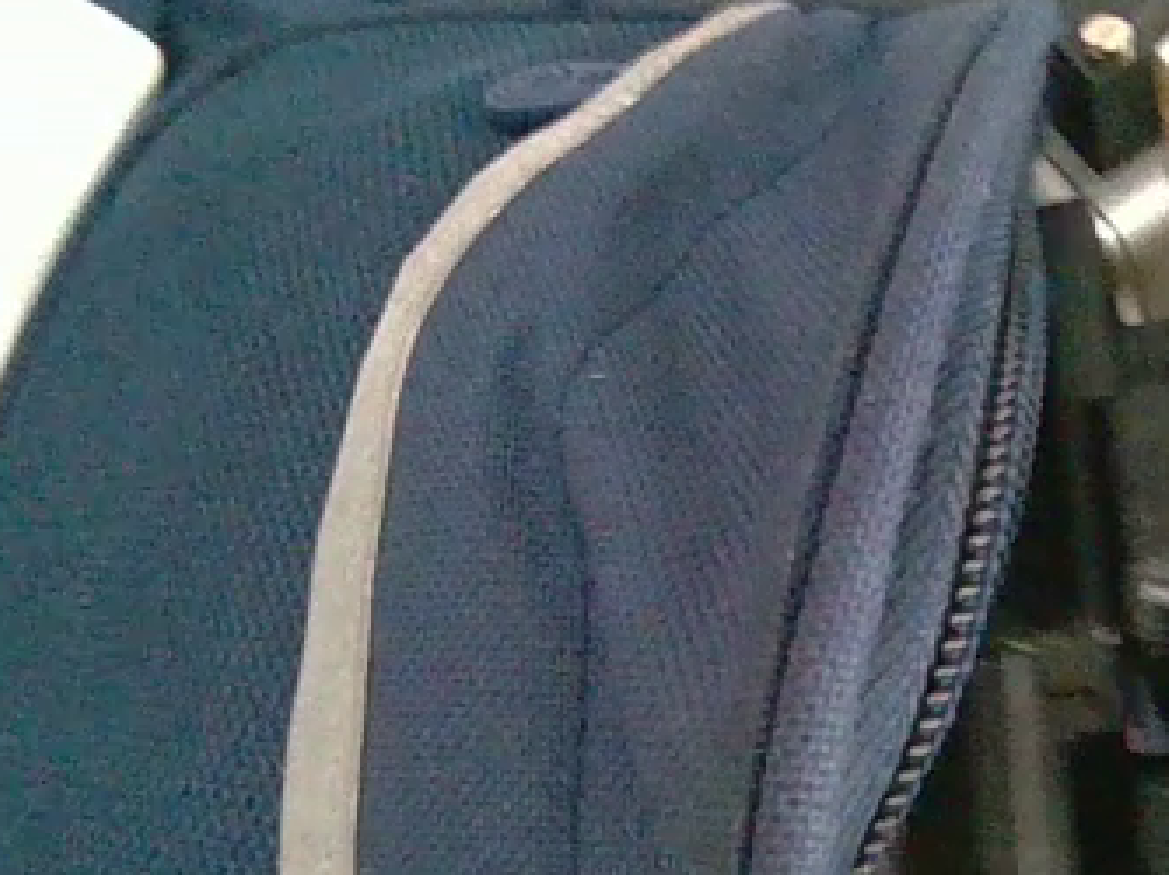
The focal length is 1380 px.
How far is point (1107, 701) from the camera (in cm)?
10.9
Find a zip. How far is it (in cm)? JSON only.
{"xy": [1020, 379], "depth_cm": 10.0}
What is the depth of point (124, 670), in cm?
17.5
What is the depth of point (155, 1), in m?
0.226
